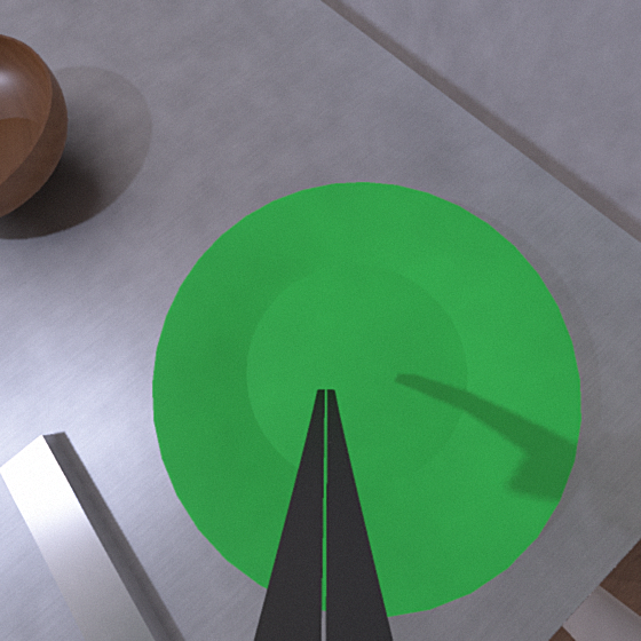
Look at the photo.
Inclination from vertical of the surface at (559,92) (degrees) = 0
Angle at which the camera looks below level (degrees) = 76
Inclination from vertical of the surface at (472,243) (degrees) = 67
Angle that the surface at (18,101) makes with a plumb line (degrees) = 63
